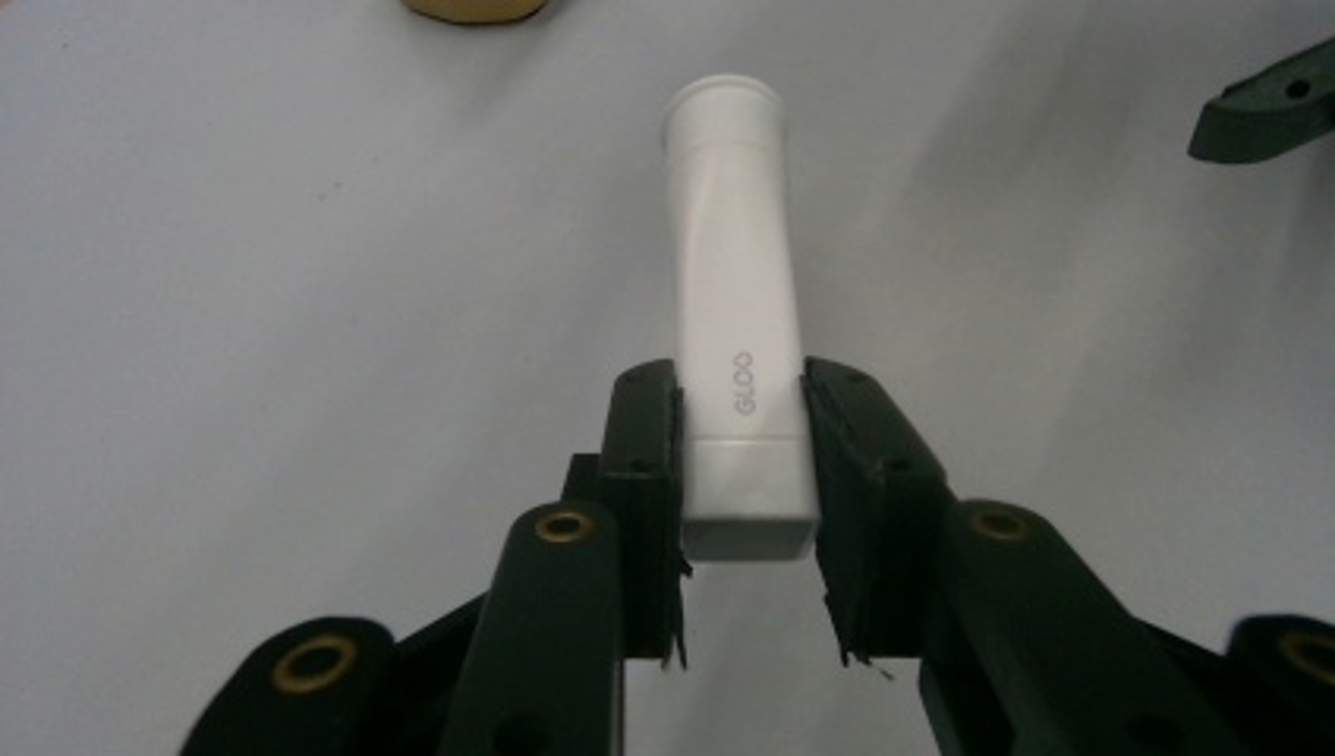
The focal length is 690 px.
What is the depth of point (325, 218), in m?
0.211
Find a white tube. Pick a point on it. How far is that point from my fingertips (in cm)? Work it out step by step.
Where the fingertips would meet: at (726, 423), depth ~ 11.4 cm
White tube: at (754, 511), depth ~ 8.3 cm
Forward = object depth - fingertip depth = 8.3 - 11.4 = -3.1 cm
Right of the fingertips ~ 0.1 cm
Down from the fingertips ~ 0.9 cm
Distance = sqrt(forward**2 + right**2 + down**2) = sqrt((-3.1)**2 + 0.1**2 + 0.9**2) = 3.2 cm
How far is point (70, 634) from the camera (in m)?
0.162
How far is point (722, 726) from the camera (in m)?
0.148
